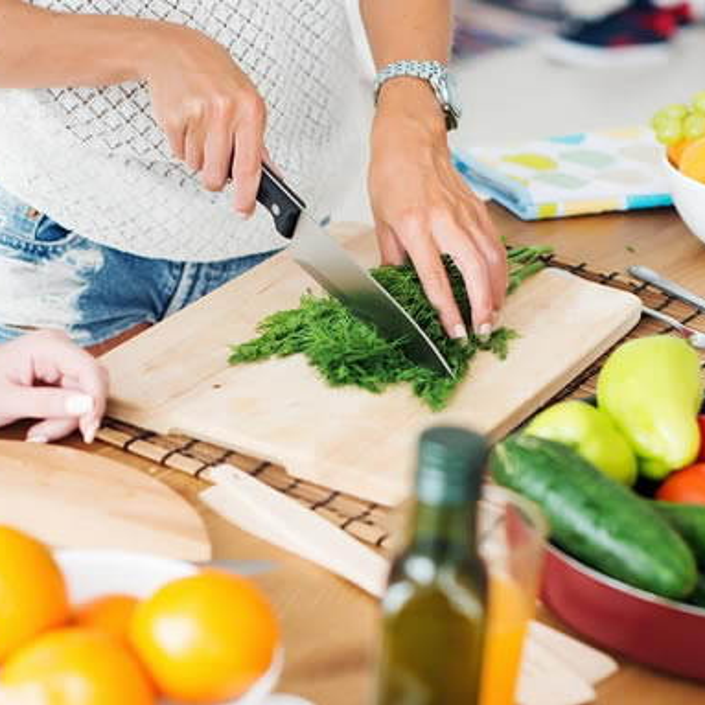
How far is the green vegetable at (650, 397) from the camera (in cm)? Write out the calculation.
Opposite edges: (654, 334), (654, 479)
Real span ≈ 11.3 cm
Apparent span = 479 − 334 = 145 px
Focal length ≈ 1360 px
Depth = focal length × real span ÷ apparent span = 1360 × 11.3 ÷ 145 = 106.0 cm
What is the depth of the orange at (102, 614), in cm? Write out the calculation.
Opposite edges: (74, 610), (129, 626)
Real span ≈ 3.2 cm
Apparent span = √((129 − 74)² + (626 − 610)²) = 57 px
Depth = focal length × real span ÷ apparent span = 1360 × 3.2 ÷ 57 = 76.4 cm
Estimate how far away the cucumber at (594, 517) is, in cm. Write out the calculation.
Opposite edges: (492, 450), (695, 585)
Real span ≈ 16.1 cm
Apparent span = √((695 − 492)² + (585 − 450)²) = 244 px
Depth = focal length × real span ÷ apparent span = 1360 × 16.1 ÷ 244 = 89.7 cm
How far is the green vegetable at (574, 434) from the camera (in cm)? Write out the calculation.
Opposite edges: (531, 420), (638, 476)
Real span ≈ 8.9 cm
Apparent span = √((638 − 531)² + (476 − 420)²) = 121 px
Depth = focal length × real span ÷ apparent span = 1360 × 8.9 ÷ 121 = 100.0 cm
